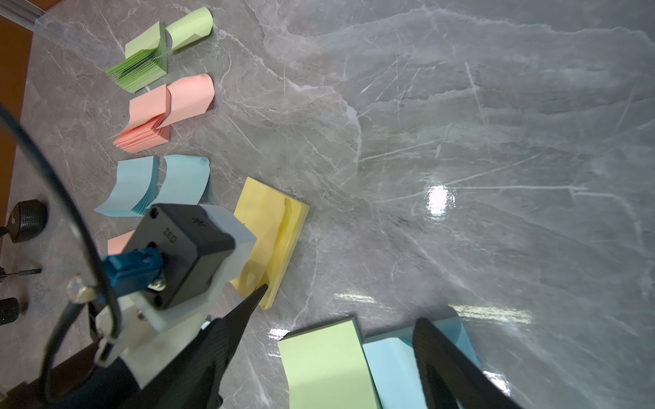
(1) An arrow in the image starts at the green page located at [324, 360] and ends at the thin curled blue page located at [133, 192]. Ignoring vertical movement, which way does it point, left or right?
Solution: Left.
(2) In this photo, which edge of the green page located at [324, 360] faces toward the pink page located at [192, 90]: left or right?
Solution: Left.
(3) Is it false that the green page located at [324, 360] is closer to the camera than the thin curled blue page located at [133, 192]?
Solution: No.
